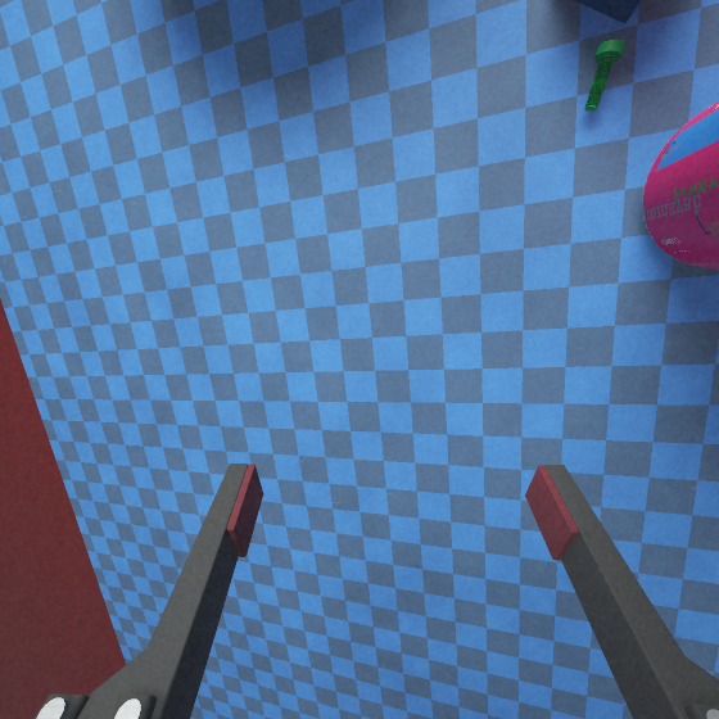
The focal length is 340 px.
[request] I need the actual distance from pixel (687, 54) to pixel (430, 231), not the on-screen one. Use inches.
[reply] ~4.6in
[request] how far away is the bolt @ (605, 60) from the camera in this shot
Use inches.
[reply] ~5.4in
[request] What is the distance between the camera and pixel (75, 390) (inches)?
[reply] ~11.3in
